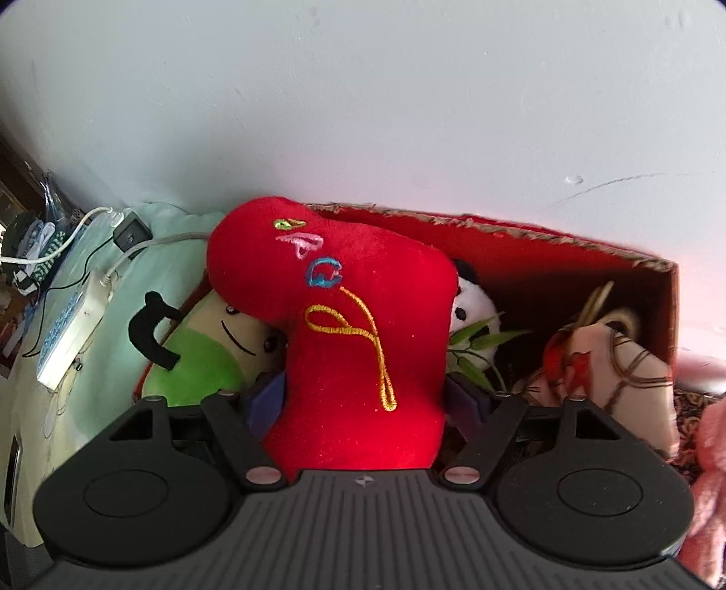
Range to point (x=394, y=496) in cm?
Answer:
5.3
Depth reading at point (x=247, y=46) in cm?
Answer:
13.6
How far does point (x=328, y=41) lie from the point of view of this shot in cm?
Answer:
12.3
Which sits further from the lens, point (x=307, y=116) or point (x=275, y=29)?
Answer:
point (x=307, y=116)
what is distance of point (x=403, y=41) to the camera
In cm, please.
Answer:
11.2
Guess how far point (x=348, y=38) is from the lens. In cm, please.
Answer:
11.9
